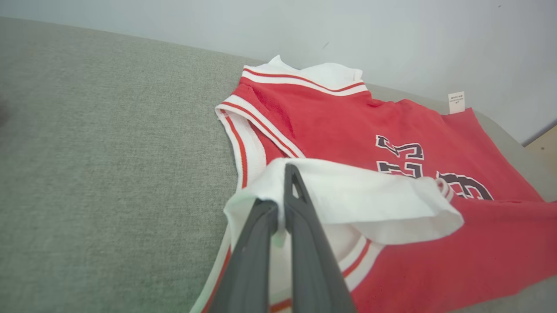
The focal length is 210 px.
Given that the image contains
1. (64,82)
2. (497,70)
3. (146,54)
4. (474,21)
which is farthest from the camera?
(497,70)

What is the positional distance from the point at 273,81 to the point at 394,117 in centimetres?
17.4

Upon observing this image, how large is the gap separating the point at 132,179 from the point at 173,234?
4.4 centimetres

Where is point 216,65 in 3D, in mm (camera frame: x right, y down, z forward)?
(-73, -120, 247)

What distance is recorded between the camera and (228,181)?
5.70 inches

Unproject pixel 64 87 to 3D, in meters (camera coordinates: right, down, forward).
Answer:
(-0.165, -0.061, 0.153)

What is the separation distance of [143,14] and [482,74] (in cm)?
88.5

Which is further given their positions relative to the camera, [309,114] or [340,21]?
[340,21]

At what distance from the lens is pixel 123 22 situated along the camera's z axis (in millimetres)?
352

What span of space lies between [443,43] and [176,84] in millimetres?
639

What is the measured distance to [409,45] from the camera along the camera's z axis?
0.492 meters

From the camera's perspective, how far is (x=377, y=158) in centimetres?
20.5

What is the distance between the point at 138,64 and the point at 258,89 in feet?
0.396

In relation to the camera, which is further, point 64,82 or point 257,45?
point 257,45

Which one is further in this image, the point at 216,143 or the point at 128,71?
the point at 128,71

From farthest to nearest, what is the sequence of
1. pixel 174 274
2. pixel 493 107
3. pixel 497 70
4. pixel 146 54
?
pixel 493 107 > pixel 497 70 > pixel 146 54 > pixel 174 274

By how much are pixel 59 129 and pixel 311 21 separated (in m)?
0.445

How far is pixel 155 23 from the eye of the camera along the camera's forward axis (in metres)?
0.365

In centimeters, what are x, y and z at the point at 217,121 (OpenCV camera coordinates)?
(-5.2, -3.8, 17.8)

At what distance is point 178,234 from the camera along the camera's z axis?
4.54 inches

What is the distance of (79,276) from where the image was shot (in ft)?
0.299

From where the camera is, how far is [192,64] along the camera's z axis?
229 millimetres

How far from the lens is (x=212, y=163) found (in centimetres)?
15.0
